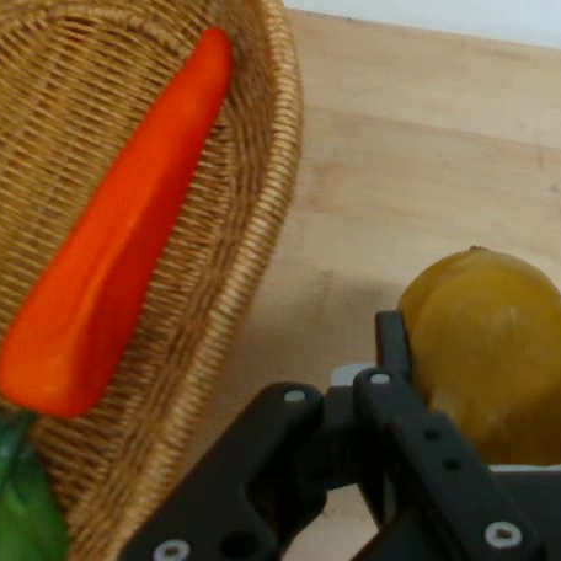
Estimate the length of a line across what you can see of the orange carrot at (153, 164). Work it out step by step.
Actual size ≈ 17.2 cm
Endpoints: (32, 408), (220, 31)
Size in the image = sqrt((220 - 32)^2 + (408 - 31)^2) = 421 px
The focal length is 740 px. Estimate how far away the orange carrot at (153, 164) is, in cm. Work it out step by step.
Distance from the camera = focal length * actual size / size in the image = 740 * 17.2 / 421 = 30.2 cm
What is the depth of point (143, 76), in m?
0.347
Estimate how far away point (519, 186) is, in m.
0.321
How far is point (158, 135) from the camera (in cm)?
31.0
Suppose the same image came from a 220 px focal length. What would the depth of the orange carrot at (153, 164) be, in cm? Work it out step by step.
Distance from the camera = focal length * actual size / size in the image = 220 * 17.2 / 421 = 9.0 cm
